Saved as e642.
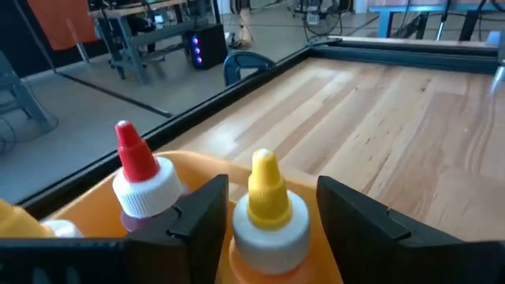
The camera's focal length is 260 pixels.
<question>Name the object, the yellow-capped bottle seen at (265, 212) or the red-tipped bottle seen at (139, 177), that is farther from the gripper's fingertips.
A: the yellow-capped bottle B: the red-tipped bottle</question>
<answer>B: the red-tipped bottle</answer>
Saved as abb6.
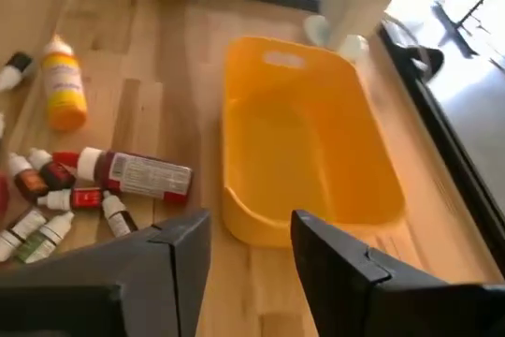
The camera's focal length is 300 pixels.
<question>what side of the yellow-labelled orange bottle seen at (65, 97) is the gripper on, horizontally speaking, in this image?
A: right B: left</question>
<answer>A: right</answer>
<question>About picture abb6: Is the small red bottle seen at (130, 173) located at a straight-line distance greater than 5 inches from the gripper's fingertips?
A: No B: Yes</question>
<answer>B: Yes</answer>
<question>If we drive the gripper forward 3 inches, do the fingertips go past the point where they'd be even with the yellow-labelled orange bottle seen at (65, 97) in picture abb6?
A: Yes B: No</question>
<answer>B: No</answer>
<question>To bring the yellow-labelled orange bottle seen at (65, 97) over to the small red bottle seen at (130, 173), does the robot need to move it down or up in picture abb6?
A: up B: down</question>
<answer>B: down</answer>
